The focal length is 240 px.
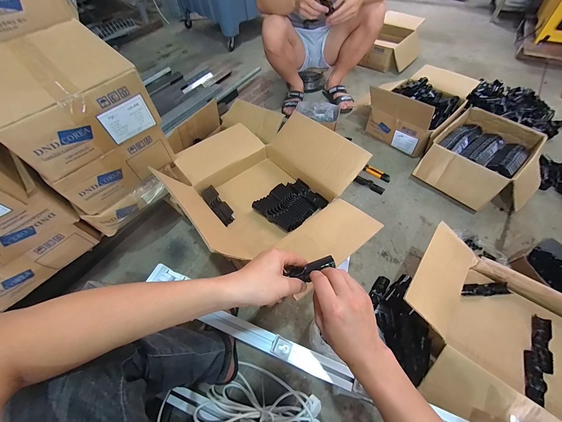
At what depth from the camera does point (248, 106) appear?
102.2 cm

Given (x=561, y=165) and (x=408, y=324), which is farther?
(x=561, y=165)

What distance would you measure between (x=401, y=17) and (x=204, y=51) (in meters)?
1.382

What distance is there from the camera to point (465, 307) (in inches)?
24.51

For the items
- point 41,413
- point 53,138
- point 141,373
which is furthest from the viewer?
point 53,138

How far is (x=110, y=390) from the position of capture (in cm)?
28.1

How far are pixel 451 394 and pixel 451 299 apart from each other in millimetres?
198

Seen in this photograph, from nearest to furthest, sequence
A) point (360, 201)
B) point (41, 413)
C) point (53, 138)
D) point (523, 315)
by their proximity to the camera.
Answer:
point (41, 413) < point (53, 138) < point (523, 315) < point (360, 201)

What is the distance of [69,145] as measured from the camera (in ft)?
1.624

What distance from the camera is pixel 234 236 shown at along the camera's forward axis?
2.089 ft

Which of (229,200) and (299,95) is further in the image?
(299,95)

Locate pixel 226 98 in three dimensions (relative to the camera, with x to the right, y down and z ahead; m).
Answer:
(-0.310, -0.637, 1.374)

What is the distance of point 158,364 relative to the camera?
368 mm

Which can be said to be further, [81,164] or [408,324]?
[408,324]

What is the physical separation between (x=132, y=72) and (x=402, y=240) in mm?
902

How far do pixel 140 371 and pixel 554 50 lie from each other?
2497 mm

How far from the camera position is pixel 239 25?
5.674 feet

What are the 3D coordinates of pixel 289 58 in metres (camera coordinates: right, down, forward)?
(0.037, -0.681, 1.082)

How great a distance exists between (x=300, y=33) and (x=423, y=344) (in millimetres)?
1374

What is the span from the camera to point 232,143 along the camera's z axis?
82.0cm

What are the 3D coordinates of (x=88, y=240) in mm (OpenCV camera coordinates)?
(-546, 84, 689)

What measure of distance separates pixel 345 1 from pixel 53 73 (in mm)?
878

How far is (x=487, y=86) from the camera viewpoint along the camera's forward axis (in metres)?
1.244
